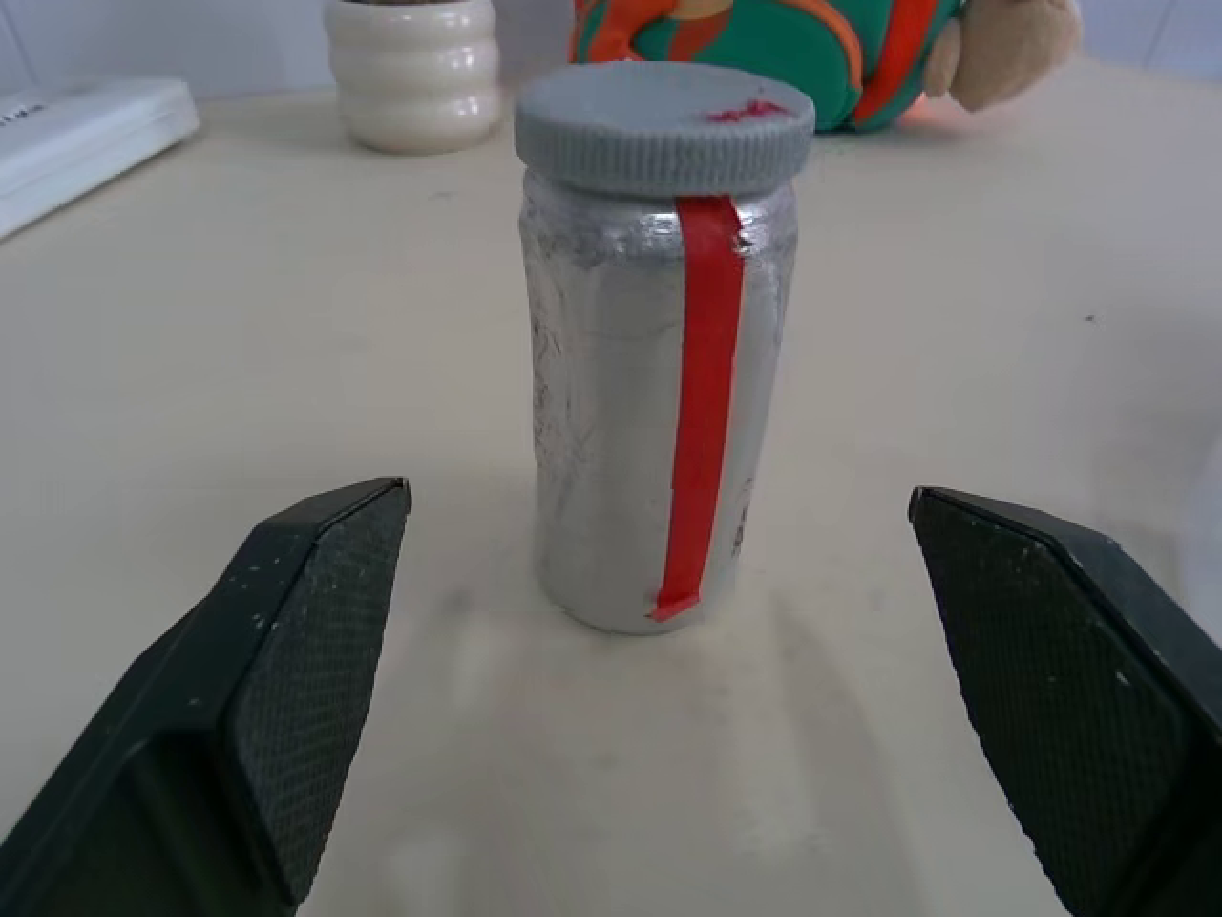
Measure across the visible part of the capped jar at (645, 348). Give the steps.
Physical size: about 4.5 cm
Endpoints: (531, 348), (779, 348)
Size in pixels = 779 - 531 = 248 px
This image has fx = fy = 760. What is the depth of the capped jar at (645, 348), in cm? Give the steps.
Distance from the camera = focal length * physical size / size in pixels = 760 * 4.5 / 248 = 13.8 cm
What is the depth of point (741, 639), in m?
0.17
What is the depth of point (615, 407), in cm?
13.2
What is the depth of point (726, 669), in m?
0.16
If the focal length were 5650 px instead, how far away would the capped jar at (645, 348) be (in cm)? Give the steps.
Distance from the camera = focal length * physical size / size in pixels = 5650 * 4.5 / 248 = 102.5 cm
